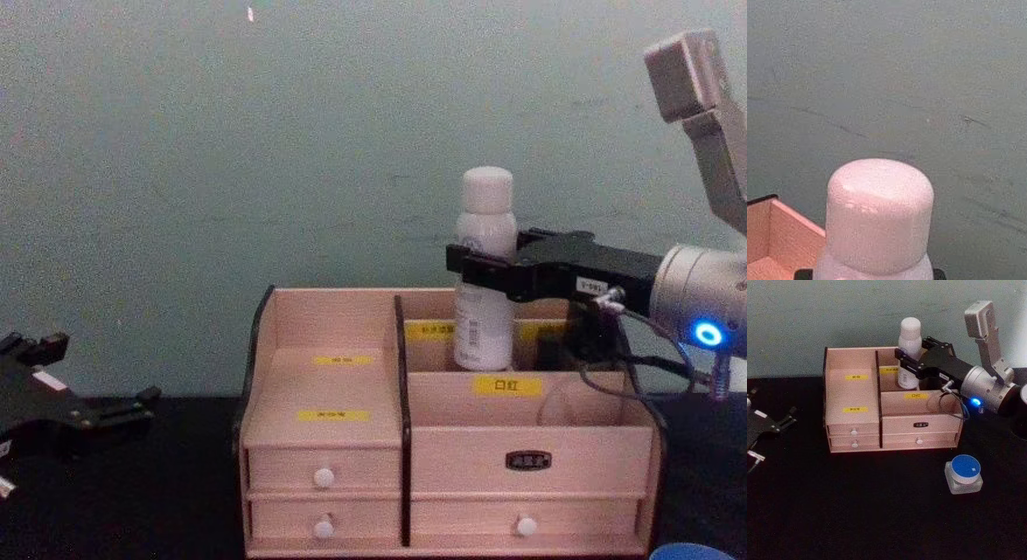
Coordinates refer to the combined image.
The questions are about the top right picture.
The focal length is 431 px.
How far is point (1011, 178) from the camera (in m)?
0.305
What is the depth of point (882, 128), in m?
0.377
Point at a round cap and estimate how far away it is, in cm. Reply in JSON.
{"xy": [879, 205], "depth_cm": 12.1}
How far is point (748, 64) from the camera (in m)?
0.493
